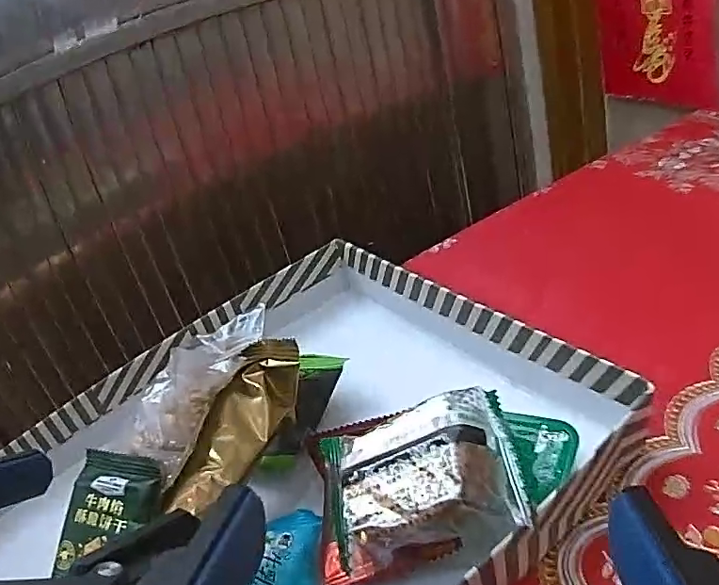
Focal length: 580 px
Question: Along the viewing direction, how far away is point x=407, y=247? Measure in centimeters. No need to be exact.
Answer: I'd say 69 cm.

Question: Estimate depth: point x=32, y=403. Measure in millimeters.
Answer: Somewhere near 488 mm.

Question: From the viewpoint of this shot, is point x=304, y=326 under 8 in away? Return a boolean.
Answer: false

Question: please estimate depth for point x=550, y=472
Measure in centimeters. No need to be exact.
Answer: About 21 cm.

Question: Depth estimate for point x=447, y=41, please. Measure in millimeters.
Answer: I'd estimate 620 mm.

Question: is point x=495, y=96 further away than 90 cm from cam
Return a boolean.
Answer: false

